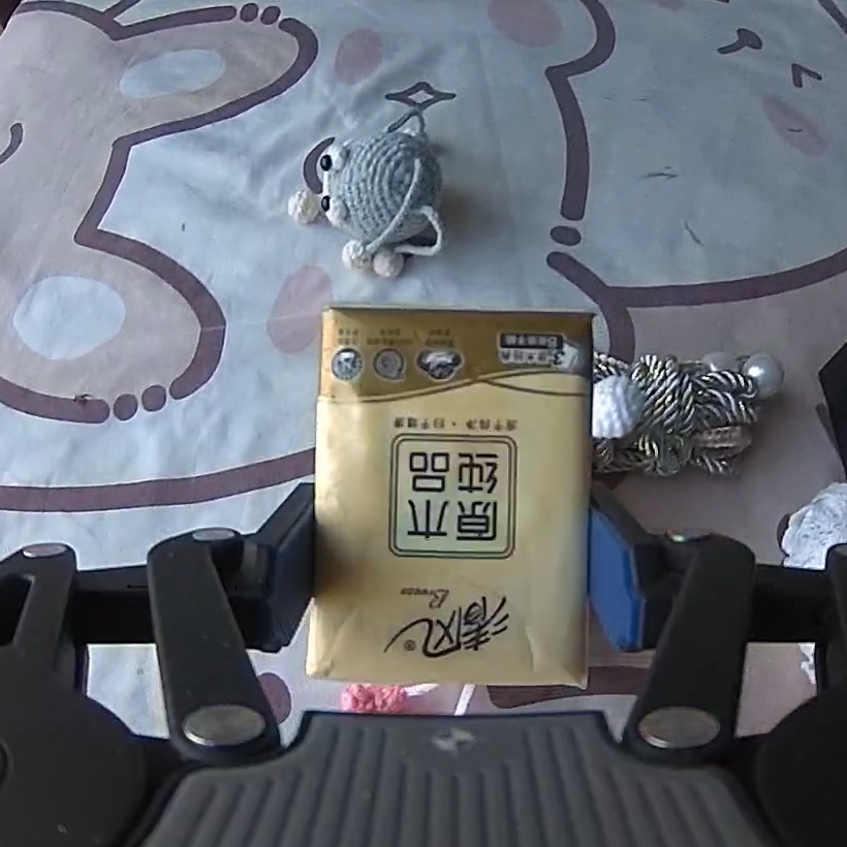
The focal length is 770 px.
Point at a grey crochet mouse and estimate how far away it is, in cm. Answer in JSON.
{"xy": [381, 186], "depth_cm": 32.4}
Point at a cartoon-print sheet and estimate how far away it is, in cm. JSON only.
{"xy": [702, 153], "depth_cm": 40.0}
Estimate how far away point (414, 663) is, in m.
0.123
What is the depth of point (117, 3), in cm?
45.1
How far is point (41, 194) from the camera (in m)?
0.381
